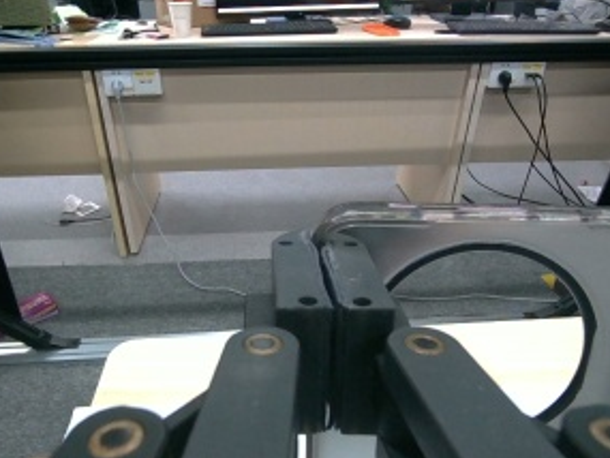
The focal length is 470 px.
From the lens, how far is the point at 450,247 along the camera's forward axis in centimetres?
13.0

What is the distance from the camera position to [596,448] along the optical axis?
54 millimetres

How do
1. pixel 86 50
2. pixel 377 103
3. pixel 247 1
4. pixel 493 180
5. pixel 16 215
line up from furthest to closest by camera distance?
pixel 493 180, pixel 16 215, pixel 247 1, pixel 377 103, pixel 86 50

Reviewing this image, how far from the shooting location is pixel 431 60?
103.3cm

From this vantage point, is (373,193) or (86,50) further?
(373,193)

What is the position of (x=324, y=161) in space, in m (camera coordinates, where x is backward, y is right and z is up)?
(-1.641, 0.064, 0.235)

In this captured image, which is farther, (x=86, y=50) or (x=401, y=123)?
(x=401, y=123)

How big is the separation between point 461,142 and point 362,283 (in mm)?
1648

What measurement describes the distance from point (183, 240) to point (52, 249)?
1.658 ft

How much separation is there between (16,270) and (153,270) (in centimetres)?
49.7

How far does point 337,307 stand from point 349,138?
5.133ft

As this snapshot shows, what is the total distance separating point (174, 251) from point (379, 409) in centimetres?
175.5

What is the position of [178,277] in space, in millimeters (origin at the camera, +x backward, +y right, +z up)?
(-1620, -449, -172)

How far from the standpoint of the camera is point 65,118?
1.443m

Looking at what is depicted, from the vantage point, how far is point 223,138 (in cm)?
156.2

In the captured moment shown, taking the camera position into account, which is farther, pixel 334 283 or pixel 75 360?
pixel 75 360

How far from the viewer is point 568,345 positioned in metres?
0.451

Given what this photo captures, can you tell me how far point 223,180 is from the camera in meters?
2.329

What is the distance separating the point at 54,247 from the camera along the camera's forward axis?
69.10 inches

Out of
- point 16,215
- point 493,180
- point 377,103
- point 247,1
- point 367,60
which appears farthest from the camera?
point 493,180

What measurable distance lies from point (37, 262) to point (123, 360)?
1501 mm

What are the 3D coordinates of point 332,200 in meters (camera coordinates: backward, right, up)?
(-2.164, 0.124, 0.132)

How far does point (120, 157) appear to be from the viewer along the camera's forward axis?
5.053 ft
